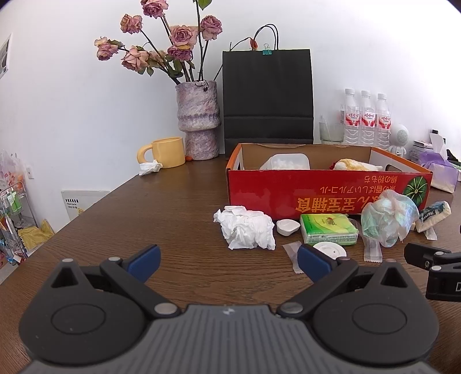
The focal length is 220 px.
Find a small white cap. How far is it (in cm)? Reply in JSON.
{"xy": [286, 226], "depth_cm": 25.8}
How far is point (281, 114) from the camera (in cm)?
55.6
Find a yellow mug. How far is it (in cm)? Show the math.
Location: (166, 152)
Edges: (136, 157), (184, 150)
Size in pixels = sqrt((184 - 136)^2 + (157 - 150)^2) = 49 px
Physical size ≈ 14.1 cm
Depth = focal length * physical size / size in pixels = 220 * 14.1 / 49 = 63.3 cm
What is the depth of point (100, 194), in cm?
91.4
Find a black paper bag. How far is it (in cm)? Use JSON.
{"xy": [268, 94], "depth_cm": 54.5}
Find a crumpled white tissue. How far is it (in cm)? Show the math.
Location: (247, 230)
Edges: (221, 227), (273, 228)
Size in pixels = sqrt((273 - 221)^2 + (228 - 227)^2) = 52 px
Physical size ≈ 6.0 cm
Depth = focal length * physical size / size in pixels = 220 * 6.0 / 52 = 25.4 cm
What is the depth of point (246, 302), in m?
0.170
